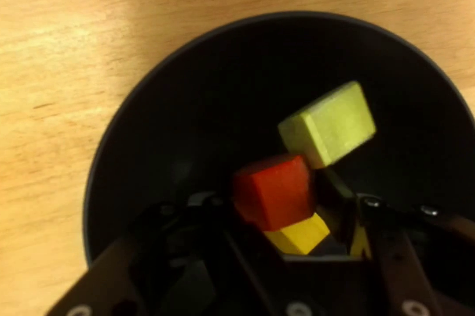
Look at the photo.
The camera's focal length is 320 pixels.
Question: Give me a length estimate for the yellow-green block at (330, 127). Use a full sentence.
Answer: Lengthwise, the yellow-green block at (330, 127) comes in at around 0.042 m.

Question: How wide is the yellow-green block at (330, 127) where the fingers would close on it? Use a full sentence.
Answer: The real-world width of the yellow-green block at (330, 127) is close to 0.029 m.

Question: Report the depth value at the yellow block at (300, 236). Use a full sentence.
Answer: Judging by eye, the yellow block at (300, 236) is 0.183 m from the camera.

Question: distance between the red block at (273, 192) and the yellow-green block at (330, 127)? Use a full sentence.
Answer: The red block at (273, 192) and the yellow-green block at (330, 127) are 0.040 m apart.

